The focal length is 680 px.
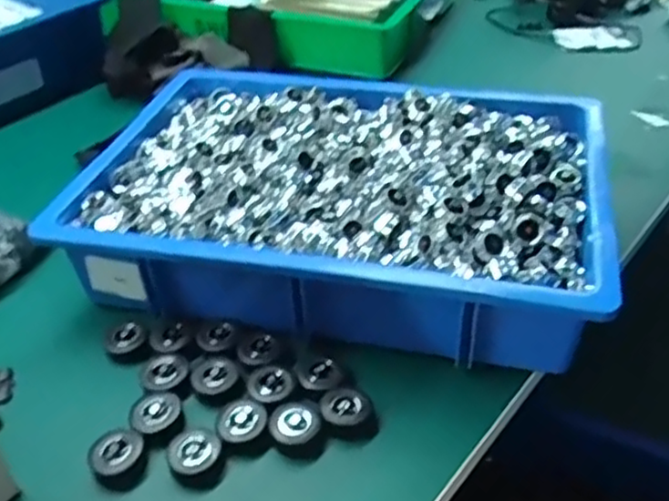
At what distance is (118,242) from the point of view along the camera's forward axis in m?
0.533

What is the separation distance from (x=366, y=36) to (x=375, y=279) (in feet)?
1.617

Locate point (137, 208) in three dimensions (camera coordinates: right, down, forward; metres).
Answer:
(-0.164, -0.035, 0.568)

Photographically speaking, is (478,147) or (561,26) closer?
(478,147)

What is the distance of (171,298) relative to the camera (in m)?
0.549

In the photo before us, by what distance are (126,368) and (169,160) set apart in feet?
0.606

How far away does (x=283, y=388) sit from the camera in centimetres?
50.9

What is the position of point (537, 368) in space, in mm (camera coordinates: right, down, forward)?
(152, 88, 512)

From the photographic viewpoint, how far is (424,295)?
1.565 feet

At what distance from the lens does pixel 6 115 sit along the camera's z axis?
2.882 feet

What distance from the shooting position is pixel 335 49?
909mm

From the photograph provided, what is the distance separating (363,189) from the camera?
0.577 meters

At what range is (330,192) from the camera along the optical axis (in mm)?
575

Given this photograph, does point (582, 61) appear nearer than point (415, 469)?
No

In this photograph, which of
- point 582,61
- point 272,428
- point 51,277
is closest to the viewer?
point 272,428

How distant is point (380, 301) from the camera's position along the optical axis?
0.494 meters

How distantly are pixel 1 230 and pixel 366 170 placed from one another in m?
0.337

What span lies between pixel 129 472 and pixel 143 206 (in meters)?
0.212

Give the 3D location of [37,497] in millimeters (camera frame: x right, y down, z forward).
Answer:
(-199, 166, 460)

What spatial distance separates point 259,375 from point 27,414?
0.580 feet

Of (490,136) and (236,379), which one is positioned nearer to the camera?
(236,379)

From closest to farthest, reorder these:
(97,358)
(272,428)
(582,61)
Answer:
(272,428) < (97,358) < (582,61)

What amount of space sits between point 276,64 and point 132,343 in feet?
1.701
